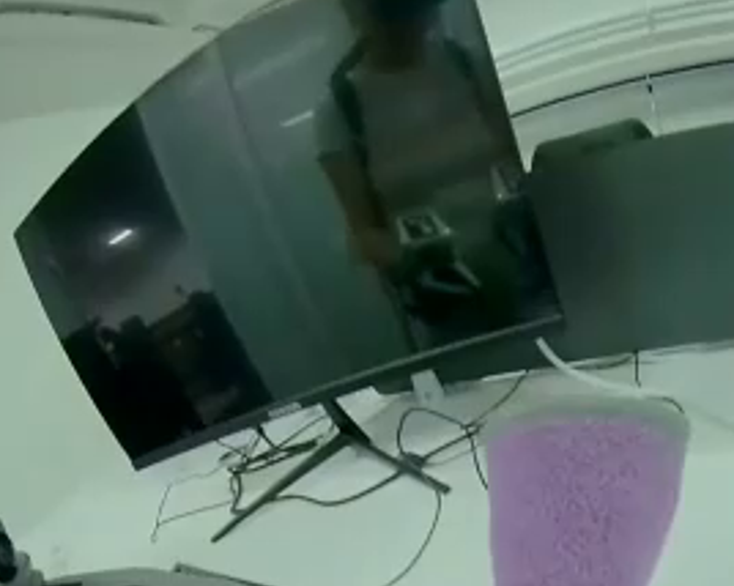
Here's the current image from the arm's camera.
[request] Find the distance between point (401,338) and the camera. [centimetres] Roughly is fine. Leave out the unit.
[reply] 41
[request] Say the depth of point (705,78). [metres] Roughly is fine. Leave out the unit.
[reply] 2.35
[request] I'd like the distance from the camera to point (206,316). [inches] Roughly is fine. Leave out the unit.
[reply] 19
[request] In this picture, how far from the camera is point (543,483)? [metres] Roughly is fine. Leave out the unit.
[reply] 0.09
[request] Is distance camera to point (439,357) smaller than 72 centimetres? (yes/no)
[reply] yes
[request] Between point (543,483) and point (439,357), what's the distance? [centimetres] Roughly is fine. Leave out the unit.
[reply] 31
